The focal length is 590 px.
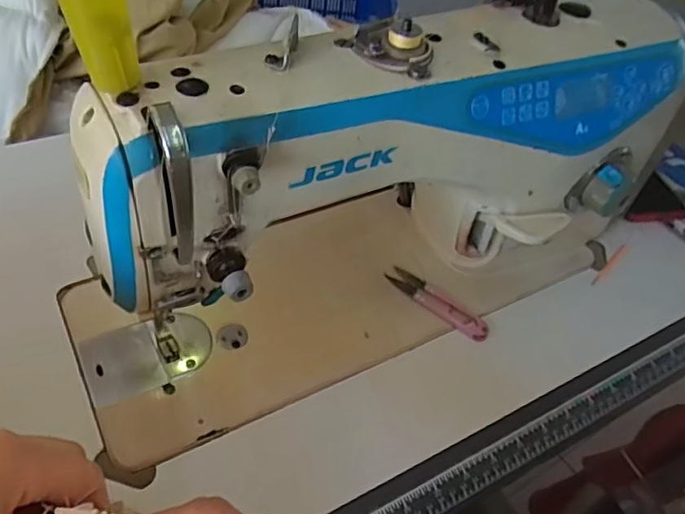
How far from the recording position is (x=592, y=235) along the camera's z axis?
1.932 feet

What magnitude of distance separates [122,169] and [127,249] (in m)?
0.055

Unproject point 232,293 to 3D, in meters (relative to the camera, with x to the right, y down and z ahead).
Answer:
(-0.066, 0.022, 0.352)

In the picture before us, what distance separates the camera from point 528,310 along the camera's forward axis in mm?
532

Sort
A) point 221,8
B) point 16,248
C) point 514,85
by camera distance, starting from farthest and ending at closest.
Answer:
point 221,8
point 16,248
point 514,85

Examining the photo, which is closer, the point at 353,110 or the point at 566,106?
the point at 353,110

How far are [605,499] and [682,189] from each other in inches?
17.85

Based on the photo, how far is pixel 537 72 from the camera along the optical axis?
0.394 metres

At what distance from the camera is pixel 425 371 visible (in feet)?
1.604

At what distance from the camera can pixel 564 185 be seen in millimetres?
472

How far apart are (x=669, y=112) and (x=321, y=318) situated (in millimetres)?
350

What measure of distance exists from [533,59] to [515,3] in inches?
3.27

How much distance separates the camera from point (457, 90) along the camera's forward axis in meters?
0.371

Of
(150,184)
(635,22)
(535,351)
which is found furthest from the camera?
(535,351)

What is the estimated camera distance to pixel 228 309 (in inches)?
19.44

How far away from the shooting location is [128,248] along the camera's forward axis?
1.100 feet

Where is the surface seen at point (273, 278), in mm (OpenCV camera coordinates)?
(-62, 19, 526)

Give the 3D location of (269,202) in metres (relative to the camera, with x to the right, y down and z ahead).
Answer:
(-0.045, -0.033, 0.358)

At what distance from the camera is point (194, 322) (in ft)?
1.577

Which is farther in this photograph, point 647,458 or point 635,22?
point 647,458

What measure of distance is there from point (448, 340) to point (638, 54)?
0.259 metres

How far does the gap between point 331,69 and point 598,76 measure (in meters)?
0.201

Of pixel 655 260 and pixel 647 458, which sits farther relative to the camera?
pixel 647 458
